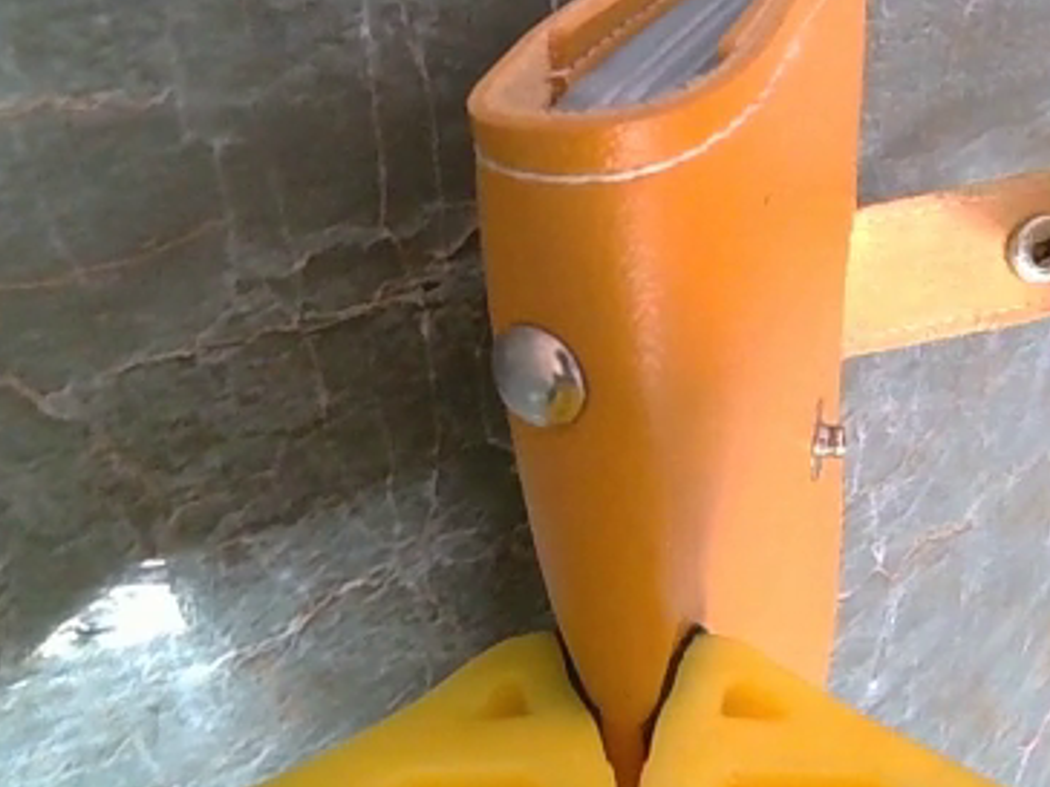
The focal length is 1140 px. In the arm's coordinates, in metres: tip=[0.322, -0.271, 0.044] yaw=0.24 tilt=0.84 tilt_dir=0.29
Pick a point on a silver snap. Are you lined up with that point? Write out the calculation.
Silver snap: pixel (540, 367)
Spot straight below the gripper: (385, 552)
Offset right in the image: about -0.010 m, after correcting for the viewing angle (in raw pixels, the point is right of the landing spot)
Offset up in the image: about 0.036 m
Image right, in the arm's axes = (cos(yaw), sin(yaw)) = (cos(0.24), sin(0.24)) = (0.971, 0.238)
Image up, in the arm's axes = (-sin(yaw), cos(yaw)) = (-0.238, 0.971)
Move = offset right * image right + offset up * image up = -0.010 * (0.971, 0.238) + 0.036 * (-0.238, 0.971) = (-0.018, 0.033) m
Target = tip + move = (0.322, -0.271) + (-0.018, 0.033) = (0.304, -0.238) m
Length of the move = sqrt((-0.018)^2 + 0.033^2) = 0.038 m
Lined up (within 0.02 m)? 0.038 >= 0.02, so no
